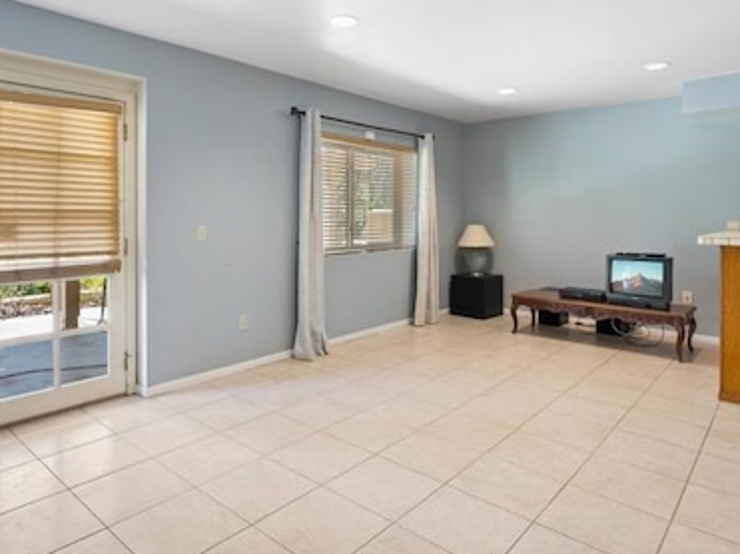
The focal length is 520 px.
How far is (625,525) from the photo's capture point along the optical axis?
2.37 m

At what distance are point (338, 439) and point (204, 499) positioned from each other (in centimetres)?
86

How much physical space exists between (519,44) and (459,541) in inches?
123

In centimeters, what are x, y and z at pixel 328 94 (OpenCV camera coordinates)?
(-41, -175, 477)

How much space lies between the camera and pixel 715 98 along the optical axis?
15.2 ft

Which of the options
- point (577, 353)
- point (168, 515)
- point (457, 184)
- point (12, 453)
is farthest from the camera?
point (457, 184)

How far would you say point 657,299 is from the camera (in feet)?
16.5

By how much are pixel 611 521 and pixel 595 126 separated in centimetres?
462

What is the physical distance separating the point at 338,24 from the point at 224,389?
105 inches

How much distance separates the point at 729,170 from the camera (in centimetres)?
517

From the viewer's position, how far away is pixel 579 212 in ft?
19.9

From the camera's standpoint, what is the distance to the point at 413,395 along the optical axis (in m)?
3.80

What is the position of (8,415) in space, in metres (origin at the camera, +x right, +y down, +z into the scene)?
(-2.19, 0.82, 3.09)

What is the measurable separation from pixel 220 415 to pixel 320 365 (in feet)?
4.07

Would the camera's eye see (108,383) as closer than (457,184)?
Yes

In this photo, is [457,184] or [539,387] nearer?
[539,387]

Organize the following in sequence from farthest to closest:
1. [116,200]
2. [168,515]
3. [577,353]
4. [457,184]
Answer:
[457,184], [577,353], [116,200], [168,515]

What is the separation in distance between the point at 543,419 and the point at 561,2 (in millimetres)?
2491

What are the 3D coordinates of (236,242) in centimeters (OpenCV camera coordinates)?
(-109, -29, 412)

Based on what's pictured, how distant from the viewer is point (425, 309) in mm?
6079

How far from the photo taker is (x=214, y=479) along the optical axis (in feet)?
8.54

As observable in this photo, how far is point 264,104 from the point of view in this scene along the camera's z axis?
4.19 metres
